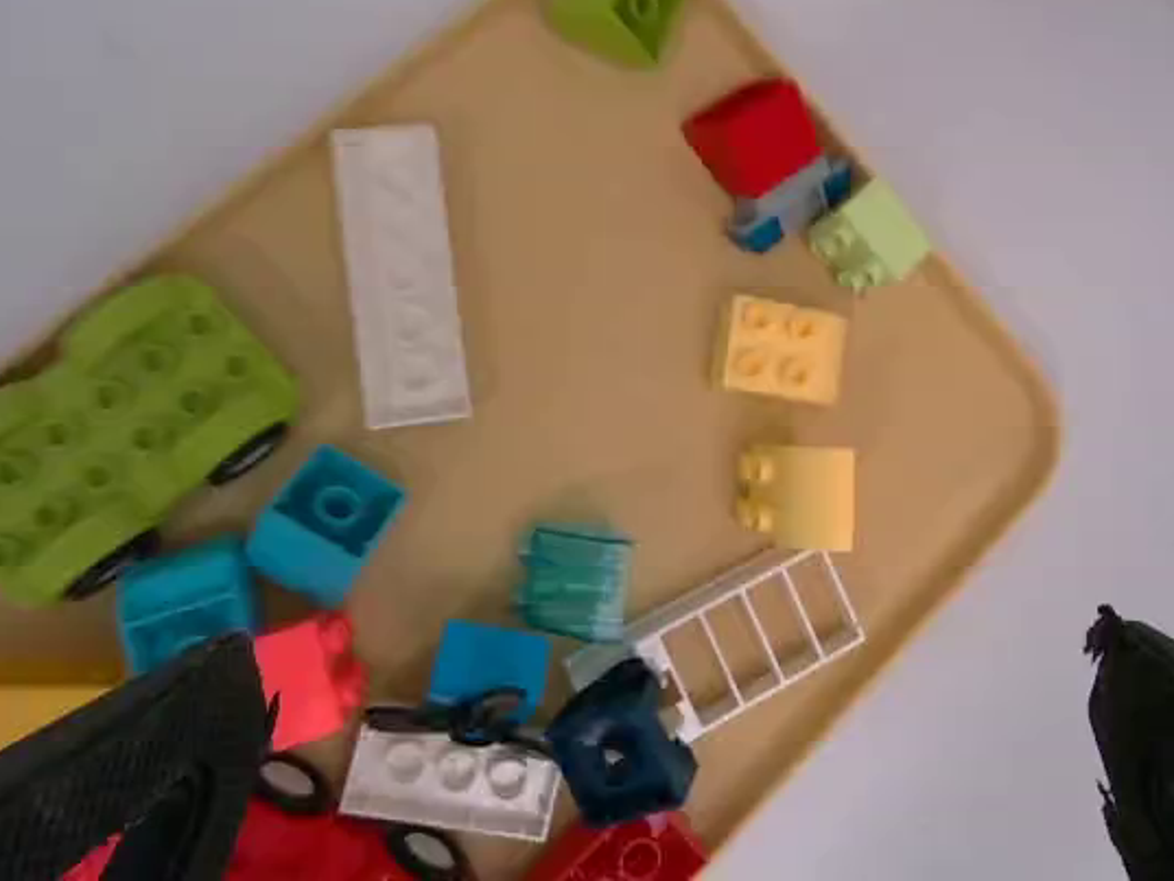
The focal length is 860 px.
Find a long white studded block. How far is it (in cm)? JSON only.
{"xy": [412, 368], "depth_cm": 27.2}
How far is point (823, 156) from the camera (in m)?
0.301
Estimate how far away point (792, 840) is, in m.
0.301
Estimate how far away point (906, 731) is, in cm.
31.3
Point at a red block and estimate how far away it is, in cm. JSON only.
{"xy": [753, 138], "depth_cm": 29.2}
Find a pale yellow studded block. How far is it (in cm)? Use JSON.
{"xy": [777, 350], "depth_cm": 29.4}
